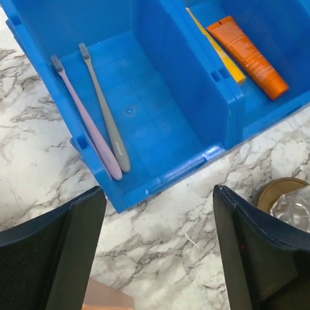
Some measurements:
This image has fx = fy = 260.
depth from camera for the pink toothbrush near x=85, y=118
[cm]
33.7 centimeters

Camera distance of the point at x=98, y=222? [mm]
137 millimeters

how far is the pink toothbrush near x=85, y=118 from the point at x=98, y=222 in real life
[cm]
22.3 centimeters

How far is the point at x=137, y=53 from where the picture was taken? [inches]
14.7 inches

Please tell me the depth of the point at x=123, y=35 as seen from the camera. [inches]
14.8 inches

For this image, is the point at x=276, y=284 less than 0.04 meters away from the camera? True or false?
false

